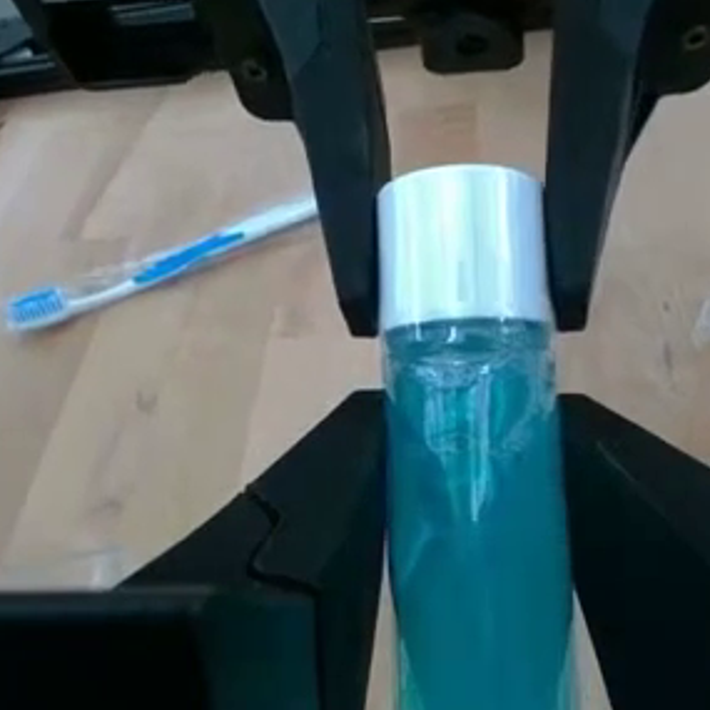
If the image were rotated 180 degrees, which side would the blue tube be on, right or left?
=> Left
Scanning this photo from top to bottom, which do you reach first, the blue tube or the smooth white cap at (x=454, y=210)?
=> The smooth white cap
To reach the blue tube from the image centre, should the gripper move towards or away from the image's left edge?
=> Away from
